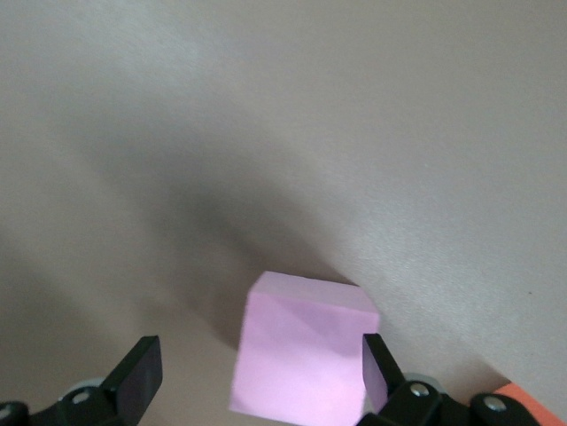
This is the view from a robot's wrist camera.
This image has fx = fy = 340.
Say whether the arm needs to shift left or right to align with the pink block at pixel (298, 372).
right
